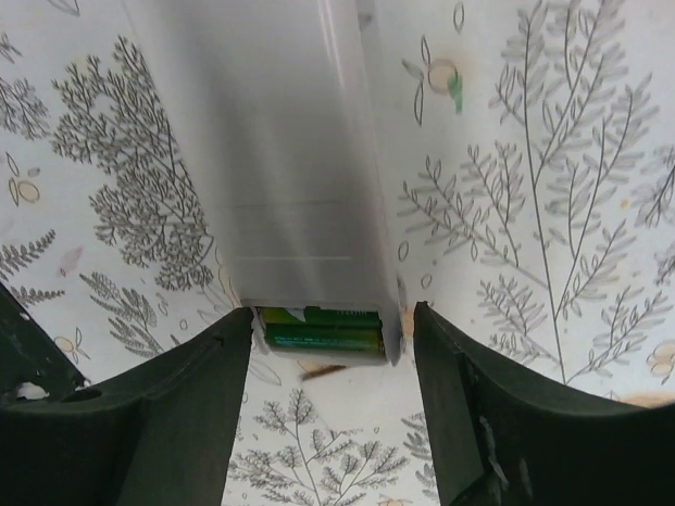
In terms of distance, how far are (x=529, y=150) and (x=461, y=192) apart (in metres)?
0.023

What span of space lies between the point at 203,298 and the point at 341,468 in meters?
0.123

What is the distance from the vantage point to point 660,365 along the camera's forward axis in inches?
6.67

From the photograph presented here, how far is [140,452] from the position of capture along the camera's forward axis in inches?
2.53

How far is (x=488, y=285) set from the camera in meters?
0.154

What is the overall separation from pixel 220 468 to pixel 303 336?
0.051 m

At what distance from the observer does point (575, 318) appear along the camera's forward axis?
0.523 ft

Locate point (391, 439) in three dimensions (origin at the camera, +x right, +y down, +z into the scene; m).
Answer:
(0.026, 0.090, 0.204)

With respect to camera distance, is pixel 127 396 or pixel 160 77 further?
pixel 160 77

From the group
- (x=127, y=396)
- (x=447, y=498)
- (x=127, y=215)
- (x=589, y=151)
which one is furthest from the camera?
(x=127, y=215)

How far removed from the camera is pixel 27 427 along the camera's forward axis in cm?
4.5

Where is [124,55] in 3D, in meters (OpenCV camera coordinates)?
(-0.060, -0.055, 0.120)

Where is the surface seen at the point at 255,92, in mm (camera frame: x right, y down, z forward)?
(-20, -39, 104)

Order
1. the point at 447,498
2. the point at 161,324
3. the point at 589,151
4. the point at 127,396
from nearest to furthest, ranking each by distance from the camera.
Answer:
the point at 127,396 < the point at 447,498 < the point at 589,151 < the point at 161,324

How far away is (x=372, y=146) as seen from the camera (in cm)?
12.1

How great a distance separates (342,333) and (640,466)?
10.5cm

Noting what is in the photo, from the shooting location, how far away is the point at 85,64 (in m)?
0.121

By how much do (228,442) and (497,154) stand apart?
0.114 meters

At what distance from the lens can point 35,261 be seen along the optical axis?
0.523 feet

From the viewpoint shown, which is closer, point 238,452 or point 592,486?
point 592,486

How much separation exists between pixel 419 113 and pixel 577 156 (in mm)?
50

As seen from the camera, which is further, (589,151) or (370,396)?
(370,396)

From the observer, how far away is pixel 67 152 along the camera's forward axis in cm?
13.6
